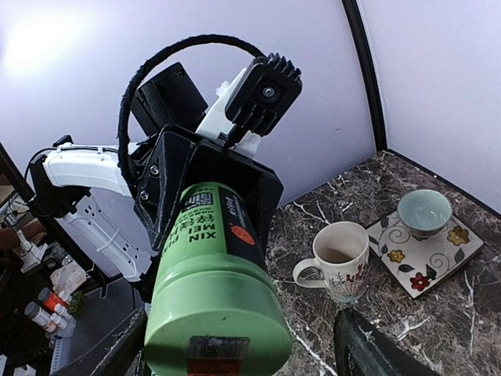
1. Question for the scene: gripper goes 200 mm ahead in its facing direction — is the white mug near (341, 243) still beyond it? (Y/N)
Y.
2. So is the white mug left of the fingers, or right of them?
Right.
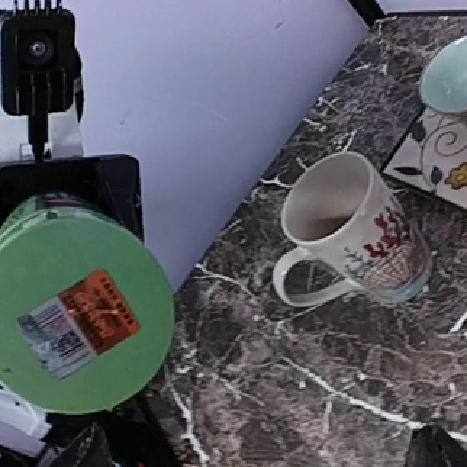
3. Question for the scene: gripper goes 140 mm ahead in its facing direction — is the white patterned mug still beyond it? (Y/N)
Y.
4. So is the white patterned mug left of the fingers, or right of them?
Right.
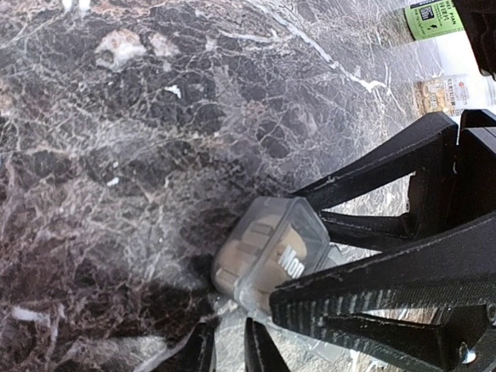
5. Question for the scene: gripper goes 180 mm ahead in its facing direction — is the green bottle still beyond it? (Y/N)
Y.
6. So is the green bottle left of the fingers, or right of them?
Right.
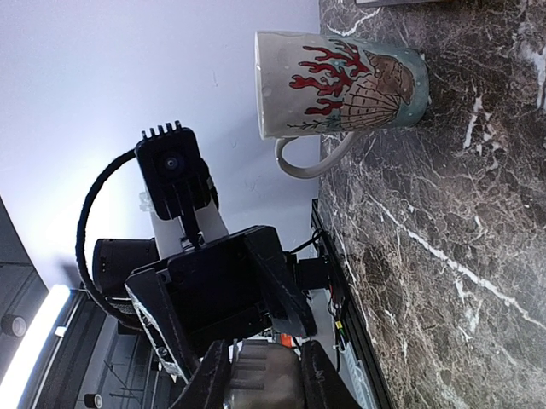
7. Question for the scene: gripper goes 70 mm ahead in its facing direction — is the painted white mug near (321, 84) still beyond it? (Y/N)
Y.
8. So is the painted white mug left of the fingers, or right of them?
Right.
